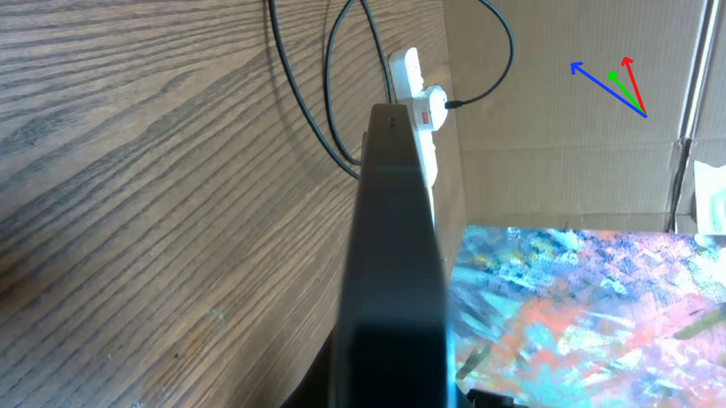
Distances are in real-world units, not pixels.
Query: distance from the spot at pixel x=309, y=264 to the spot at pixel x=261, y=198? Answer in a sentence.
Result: I'd say 8.2 cm.
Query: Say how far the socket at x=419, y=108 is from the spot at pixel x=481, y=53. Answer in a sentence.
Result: The distance is about 37.9 cm.
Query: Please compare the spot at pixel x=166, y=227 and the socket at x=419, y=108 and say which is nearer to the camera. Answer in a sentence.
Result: The spot at pixel x=166, y=227 is in front.
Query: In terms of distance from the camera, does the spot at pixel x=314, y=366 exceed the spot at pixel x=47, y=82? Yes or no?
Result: No
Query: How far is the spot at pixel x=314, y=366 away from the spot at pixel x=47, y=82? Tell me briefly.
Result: Best guess: 16.8 cm.
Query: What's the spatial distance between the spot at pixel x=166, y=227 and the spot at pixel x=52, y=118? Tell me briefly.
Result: Looks like 7.0 cm.
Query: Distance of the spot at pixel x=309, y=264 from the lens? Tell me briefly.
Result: Around 32.0 cm.
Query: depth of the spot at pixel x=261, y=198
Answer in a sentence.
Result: It's 26.6 cm away.
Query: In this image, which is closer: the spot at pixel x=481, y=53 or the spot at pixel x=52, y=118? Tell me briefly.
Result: The spot at pixel x=52, y=118, I think.
